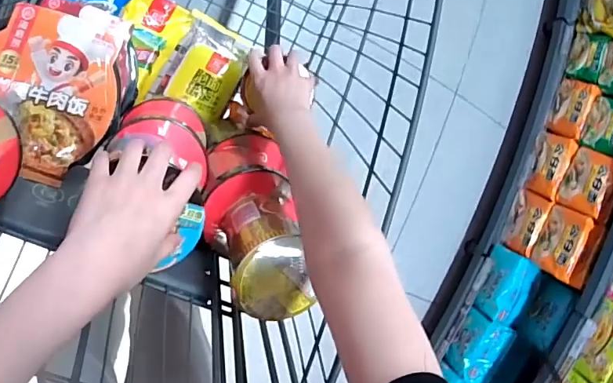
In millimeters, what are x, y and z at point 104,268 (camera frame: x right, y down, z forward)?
(-121, 45, 269)

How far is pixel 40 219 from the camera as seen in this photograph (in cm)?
41.7

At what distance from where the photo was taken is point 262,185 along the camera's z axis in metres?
0.521

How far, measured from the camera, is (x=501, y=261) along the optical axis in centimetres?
128.0

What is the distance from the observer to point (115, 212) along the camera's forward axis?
0.974ft

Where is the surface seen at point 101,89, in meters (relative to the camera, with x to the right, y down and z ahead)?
(-0.197, -0.108, 0.444)

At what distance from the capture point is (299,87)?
557 millimetres

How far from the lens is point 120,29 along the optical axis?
1.688 ft

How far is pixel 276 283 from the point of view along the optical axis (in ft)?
1.418

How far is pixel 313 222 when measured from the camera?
376 millimetres

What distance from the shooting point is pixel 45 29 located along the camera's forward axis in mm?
402
